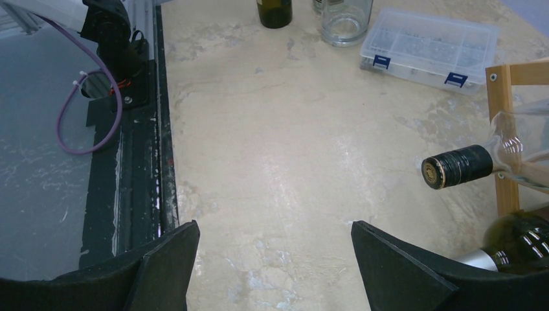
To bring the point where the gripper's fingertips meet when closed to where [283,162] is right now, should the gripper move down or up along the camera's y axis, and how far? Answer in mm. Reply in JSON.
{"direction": "up", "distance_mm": 31}

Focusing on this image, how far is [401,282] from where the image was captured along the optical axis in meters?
0.090

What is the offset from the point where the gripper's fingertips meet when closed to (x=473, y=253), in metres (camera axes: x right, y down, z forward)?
(0.182, 0.052, 0.111)

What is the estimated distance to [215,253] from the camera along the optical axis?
0.373 m

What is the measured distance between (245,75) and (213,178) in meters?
0.222

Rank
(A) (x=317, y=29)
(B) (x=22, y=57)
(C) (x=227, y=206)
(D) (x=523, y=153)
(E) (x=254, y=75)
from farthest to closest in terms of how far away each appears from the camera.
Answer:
(B) (x=22, y=57) → (A) (x=317, y=29) → (E) (x=254, y=75) → (C) (x=227, y=206) → (D) (x=523, y=153)

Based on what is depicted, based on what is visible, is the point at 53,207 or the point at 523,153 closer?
the point at 523,153

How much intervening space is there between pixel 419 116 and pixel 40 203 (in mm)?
615

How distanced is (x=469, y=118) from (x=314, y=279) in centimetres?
34.7

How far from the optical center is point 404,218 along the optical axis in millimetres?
370

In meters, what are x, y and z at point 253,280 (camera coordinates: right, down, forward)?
(-0.033, 0.152, 0.351)

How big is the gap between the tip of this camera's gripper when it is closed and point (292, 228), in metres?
0.241

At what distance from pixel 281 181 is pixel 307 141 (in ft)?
0.260

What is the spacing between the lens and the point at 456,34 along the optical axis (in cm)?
47.6

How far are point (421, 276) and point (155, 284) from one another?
0.083m

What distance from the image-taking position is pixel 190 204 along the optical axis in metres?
0.414

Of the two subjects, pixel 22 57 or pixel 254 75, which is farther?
pixel 22 57

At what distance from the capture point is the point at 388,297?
0.330 ft

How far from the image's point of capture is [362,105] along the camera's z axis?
0.473 metres

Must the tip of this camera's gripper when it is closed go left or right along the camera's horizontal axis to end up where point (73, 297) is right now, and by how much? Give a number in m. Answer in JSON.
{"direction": "left", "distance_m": 0.039}

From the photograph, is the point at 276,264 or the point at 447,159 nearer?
the point at 447,159

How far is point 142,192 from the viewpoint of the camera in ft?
1.403

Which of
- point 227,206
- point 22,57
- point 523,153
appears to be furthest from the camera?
point 22,57

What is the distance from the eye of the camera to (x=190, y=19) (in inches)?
26.03

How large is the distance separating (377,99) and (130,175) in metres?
0.425

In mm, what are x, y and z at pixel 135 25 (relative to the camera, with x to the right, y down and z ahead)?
(-341, -315, 659)

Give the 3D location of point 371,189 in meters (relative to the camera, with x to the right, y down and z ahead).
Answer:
(0.130, 0.043, 0.396)
